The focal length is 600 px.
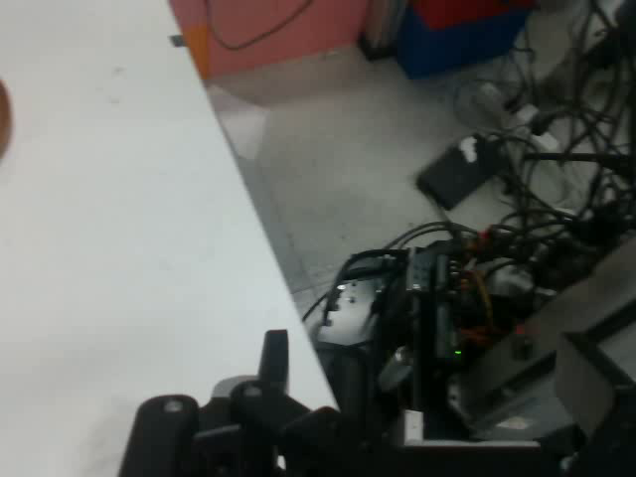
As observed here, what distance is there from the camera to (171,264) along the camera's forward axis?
0.522 m

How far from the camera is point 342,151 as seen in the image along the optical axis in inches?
53.55

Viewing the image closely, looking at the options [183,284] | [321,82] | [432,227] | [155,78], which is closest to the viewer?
[183,284]

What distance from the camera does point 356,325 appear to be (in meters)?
1.053

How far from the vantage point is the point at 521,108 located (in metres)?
1.438

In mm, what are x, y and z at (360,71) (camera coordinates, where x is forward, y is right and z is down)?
(1485, 103, -412)

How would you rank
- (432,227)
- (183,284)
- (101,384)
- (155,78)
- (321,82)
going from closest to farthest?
(101,384) → (183,284) → (155,78) → (432,227) → (321,82)

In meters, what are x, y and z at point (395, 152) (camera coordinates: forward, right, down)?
(1.382, 0.176, -0.197)

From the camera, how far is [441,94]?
1488 mm

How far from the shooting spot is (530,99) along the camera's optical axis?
1481mm

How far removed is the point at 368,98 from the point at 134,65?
2.920 ft

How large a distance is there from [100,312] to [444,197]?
94.6 centimetres

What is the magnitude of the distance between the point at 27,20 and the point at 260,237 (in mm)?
347

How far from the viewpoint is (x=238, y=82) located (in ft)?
4.629

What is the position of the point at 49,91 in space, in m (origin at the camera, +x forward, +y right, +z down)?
(0.591, -0.262, -0.142)

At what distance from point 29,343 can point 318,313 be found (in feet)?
2.401

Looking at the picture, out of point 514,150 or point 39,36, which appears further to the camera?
point 514,150

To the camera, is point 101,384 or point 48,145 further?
point 48,145

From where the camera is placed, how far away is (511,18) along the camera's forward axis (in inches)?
56.86

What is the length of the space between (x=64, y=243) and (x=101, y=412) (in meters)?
0.150

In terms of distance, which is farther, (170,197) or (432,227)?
(432,227)

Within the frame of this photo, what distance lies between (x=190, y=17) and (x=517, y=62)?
85.5cm

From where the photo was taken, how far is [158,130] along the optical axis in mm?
591
